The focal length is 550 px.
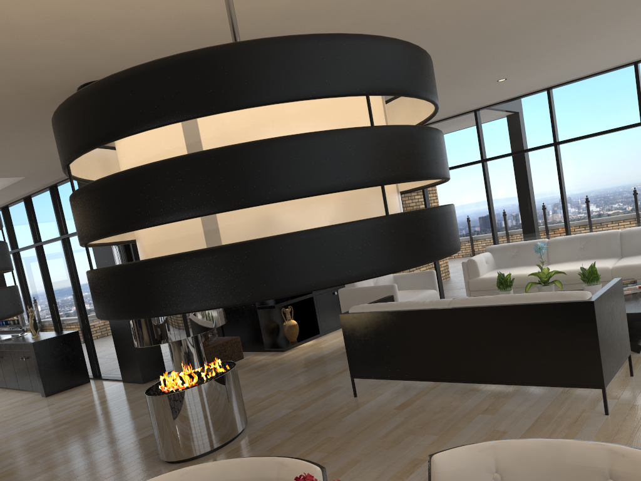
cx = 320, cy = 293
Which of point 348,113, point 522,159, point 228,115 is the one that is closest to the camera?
point 228,115

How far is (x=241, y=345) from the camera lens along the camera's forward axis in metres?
7.81

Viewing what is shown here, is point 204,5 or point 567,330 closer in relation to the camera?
point 204,5

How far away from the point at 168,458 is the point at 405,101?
3682mm

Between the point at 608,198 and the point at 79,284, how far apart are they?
7038mm

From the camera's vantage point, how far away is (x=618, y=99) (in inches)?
260

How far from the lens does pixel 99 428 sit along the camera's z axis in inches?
209

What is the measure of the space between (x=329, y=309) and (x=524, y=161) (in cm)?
335

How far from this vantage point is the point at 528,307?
3.71 meters

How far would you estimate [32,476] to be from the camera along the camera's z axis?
4.34 metres

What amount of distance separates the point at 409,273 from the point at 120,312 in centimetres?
661

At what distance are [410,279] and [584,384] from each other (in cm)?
365

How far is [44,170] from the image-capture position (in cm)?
641

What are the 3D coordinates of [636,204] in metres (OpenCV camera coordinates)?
(3.83, -1.08, 6.70)

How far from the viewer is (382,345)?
178 inches

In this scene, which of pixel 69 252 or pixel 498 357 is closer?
pixel 498 357

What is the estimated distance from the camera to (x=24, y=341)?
750 centimetres

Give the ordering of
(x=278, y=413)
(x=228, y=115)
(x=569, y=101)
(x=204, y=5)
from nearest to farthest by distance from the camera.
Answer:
(x=228, y=115)
(x=204, y=5)
(x=278, y=413)
(x=569, y=101)

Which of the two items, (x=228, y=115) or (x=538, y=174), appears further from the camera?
(x=538, y=174)

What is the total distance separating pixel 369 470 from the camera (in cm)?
336

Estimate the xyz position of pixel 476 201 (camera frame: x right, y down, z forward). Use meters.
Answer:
(2.25, -1.33, 7.96)

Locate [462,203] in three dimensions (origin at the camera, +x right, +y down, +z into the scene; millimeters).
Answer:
(2086, -1321, 8093)

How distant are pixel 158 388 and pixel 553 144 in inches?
228
